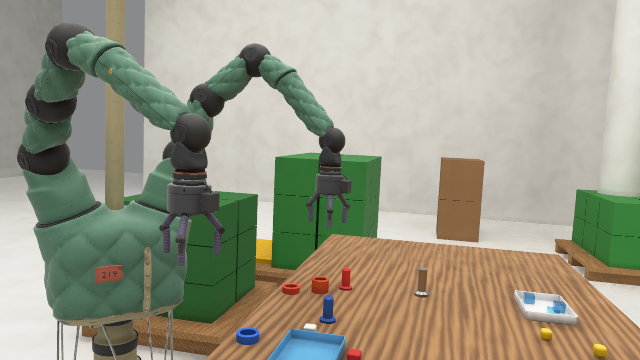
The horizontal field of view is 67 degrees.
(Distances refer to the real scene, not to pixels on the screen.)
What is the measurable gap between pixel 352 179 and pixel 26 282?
265.4cm

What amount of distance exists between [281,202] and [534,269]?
2347mm

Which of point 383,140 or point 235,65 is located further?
point 383,140

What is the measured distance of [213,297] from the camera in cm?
274.3

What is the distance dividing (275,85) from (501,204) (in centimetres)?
692.9

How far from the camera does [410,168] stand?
7891 millimetres

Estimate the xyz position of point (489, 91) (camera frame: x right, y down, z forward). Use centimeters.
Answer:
(265.8, -138.8, 752.1)

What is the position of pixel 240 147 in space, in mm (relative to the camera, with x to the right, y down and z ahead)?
(-1412, -577, 8516)

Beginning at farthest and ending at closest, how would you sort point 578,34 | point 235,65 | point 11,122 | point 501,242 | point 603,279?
point 11,122, point 578,34, point 501,242, point 603,279, point 235,65

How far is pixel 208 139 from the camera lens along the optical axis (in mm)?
916

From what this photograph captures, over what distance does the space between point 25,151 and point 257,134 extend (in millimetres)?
7277

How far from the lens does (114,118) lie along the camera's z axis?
1364 mm

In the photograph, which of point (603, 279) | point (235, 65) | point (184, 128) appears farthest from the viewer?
point (603, 279)

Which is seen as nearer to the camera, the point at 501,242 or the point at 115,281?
the point at 115,281

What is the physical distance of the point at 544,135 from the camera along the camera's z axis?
7.40 m

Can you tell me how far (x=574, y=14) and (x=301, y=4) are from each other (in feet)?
13.90

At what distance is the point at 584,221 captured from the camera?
5195 millimetres

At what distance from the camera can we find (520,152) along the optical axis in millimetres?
7496

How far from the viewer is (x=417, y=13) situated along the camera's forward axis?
766.0cm

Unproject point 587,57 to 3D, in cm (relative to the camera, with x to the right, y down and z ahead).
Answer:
(400.3, -183.3, 717.6)

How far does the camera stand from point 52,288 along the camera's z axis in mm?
1209

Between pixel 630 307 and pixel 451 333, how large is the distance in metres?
3.41

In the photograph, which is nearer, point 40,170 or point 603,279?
point 40,170
